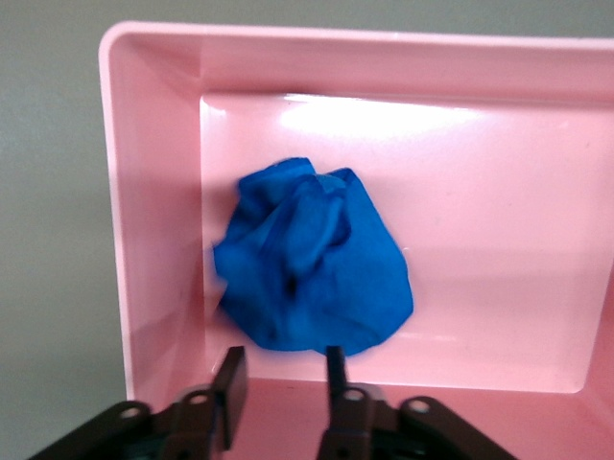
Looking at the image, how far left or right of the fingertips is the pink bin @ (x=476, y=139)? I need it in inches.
right: 4.9
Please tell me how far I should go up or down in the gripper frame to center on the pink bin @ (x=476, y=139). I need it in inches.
up: 4.4
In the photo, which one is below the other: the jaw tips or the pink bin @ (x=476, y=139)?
the jaw tips
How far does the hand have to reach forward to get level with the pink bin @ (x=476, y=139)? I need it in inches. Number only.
4.0
